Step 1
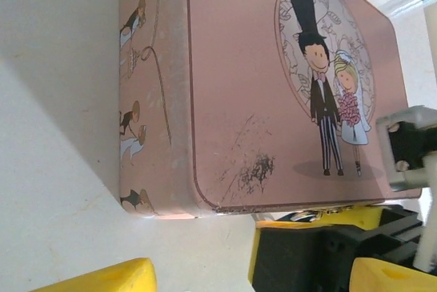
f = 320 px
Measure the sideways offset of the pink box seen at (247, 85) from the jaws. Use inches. 0.1 to the left
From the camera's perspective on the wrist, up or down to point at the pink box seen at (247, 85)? up
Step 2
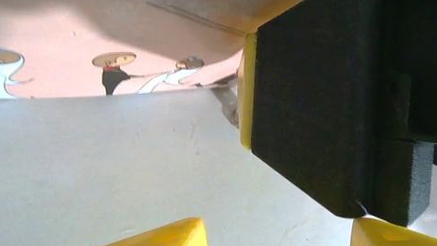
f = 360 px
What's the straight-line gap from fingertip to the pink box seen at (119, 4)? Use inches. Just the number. 2.7
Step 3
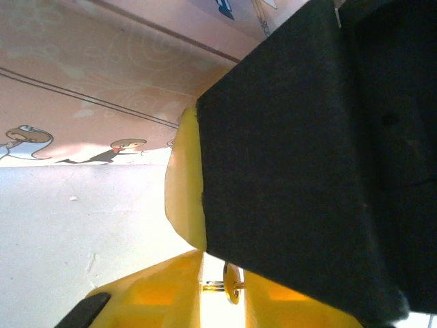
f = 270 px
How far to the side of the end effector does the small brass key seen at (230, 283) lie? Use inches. 0.1 to the right
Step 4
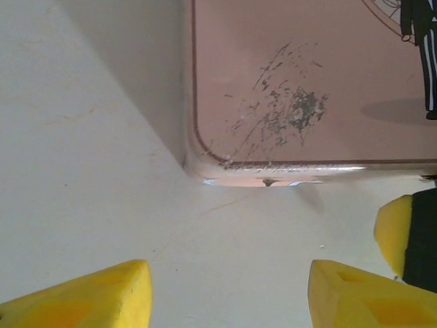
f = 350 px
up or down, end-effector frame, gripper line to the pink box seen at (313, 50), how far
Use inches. 1.9 up
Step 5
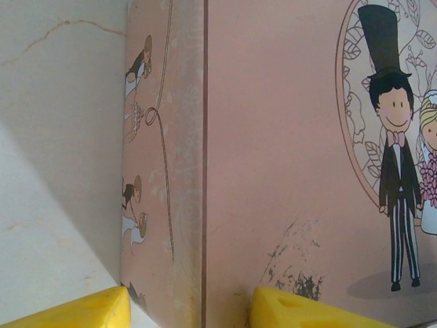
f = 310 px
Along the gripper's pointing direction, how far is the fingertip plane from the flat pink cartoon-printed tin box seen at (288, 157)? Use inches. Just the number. 1.2
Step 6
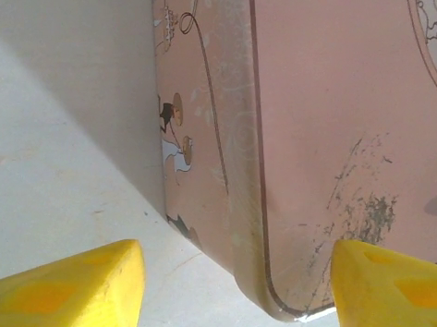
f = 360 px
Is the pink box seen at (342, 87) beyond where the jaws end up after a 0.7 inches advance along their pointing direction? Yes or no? Yes
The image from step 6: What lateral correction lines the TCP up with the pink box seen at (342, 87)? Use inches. 1.2 to the right
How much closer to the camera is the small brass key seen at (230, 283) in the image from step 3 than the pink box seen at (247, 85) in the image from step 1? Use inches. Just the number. 2.8
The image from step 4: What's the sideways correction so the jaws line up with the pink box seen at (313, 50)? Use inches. 1.3 to the right
